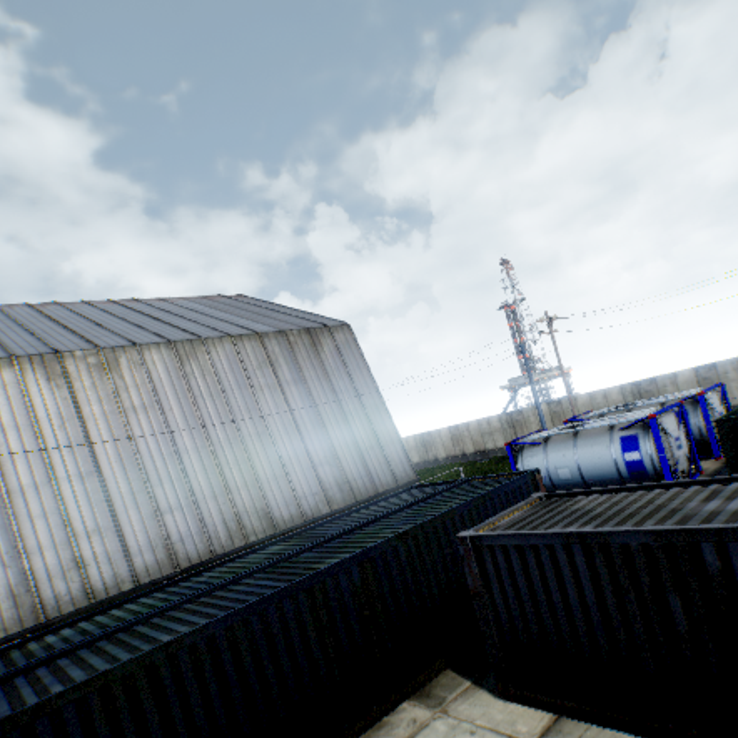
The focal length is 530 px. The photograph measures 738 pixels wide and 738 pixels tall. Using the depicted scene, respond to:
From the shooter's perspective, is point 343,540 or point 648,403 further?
point 648,403

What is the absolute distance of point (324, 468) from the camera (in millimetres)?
25670

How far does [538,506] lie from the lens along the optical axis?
9.95 meters

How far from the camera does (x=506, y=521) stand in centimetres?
954

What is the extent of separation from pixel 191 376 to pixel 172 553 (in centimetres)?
783

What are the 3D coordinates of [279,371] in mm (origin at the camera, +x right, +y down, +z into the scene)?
(-4345, 348, 27061)

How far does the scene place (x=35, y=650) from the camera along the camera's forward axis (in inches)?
394

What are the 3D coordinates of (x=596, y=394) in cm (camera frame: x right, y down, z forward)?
(1666, 212, 3776)

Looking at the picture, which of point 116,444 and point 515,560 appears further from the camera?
point 116,444

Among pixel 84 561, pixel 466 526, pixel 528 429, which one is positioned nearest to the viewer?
pixel 466 526

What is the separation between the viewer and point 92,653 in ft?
28.3

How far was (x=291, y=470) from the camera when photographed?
2470 centimetres

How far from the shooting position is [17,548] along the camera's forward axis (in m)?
18.1

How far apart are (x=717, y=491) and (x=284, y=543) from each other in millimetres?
10315

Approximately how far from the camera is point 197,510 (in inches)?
848

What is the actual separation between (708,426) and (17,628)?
87.9 feet

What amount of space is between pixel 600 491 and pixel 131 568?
16.9m

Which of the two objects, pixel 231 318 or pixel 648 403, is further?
pixel 231 318

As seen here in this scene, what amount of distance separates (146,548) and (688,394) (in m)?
23.2

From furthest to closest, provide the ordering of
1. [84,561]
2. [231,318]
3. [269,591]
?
[231,318], [84,561], [269,591]

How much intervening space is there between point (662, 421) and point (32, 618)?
2260cm

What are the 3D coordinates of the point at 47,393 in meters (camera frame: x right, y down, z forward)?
(-12.00, 1.11, 21.02)

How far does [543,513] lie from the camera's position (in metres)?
9.33
